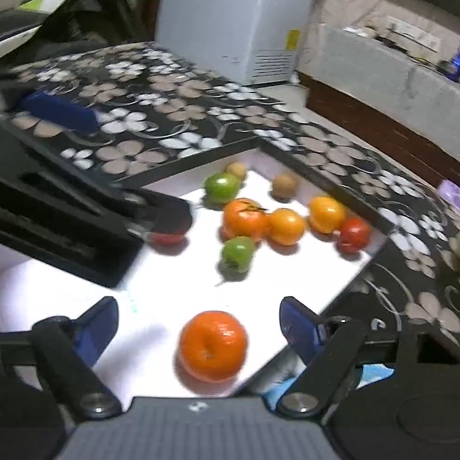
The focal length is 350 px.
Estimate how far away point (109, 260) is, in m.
0.102
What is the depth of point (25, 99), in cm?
16.7
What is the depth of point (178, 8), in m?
1.916
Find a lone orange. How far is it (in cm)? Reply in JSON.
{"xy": [214, 346], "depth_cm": 17.8}
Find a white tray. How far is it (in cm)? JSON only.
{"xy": [325, 276], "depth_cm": 27.8}
